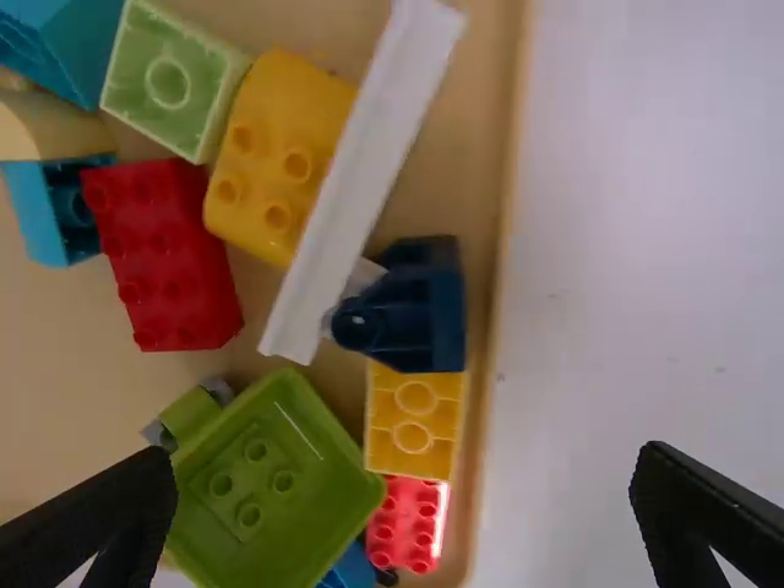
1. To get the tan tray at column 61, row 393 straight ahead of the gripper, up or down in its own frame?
Down
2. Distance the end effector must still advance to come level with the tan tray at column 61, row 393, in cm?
10.4 cm
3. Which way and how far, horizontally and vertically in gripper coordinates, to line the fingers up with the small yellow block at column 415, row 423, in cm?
Right 0.4 cm, down 3.5 cm
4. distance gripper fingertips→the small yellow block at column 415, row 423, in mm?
65 mm
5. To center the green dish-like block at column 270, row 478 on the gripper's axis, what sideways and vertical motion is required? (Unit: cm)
Left 4.7 cm, down 5.8 cm
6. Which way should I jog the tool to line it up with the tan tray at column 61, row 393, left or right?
Left
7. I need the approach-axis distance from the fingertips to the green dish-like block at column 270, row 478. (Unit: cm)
5.3 cm
